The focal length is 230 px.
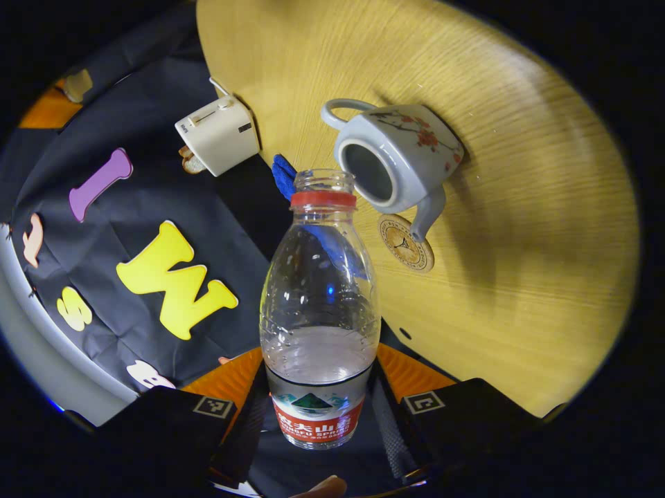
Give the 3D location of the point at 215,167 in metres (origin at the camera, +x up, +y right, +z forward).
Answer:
(0.223, -0.275, 0.444)

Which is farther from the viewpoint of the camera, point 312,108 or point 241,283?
point 241,283

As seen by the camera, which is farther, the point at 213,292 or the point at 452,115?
the point at 213,292

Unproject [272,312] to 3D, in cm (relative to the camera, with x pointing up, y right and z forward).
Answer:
(-3.1, -2.5, 8.8)

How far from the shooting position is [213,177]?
0.507 m

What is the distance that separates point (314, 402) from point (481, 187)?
178mm

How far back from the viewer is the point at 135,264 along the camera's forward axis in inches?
18.07

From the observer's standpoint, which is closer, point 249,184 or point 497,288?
point 497,288

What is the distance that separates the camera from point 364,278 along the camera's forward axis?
0.308ft

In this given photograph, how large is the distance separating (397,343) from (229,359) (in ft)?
1.937

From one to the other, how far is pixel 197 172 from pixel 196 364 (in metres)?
0.688

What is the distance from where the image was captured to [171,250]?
0.491 meters

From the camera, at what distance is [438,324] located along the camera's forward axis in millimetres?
358

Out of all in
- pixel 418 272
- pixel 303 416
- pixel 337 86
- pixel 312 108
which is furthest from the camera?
pixel 418 272

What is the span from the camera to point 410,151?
92 mm

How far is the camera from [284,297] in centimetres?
8.7

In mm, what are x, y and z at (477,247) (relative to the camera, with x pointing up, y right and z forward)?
(2, 131, 170)

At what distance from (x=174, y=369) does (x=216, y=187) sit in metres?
0.720

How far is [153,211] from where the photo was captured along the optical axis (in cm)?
46.4

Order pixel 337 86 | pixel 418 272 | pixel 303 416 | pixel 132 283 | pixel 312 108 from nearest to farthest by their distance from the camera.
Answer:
pixel 303 416 → pixel 337 86 → pixel 312 108 → pixel 418 272 → pixel 132 283

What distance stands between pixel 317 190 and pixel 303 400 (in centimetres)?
10.8

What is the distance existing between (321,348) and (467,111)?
6.42 inches

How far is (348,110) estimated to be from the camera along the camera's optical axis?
0.585ft
